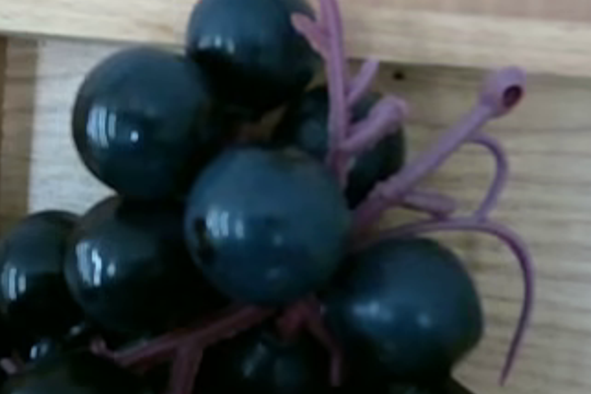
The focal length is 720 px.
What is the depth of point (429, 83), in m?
0.124
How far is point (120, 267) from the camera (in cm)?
9.1
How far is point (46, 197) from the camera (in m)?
0.143
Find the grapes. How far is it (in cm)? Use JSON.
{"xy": [227, 273], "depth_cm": 8.3}
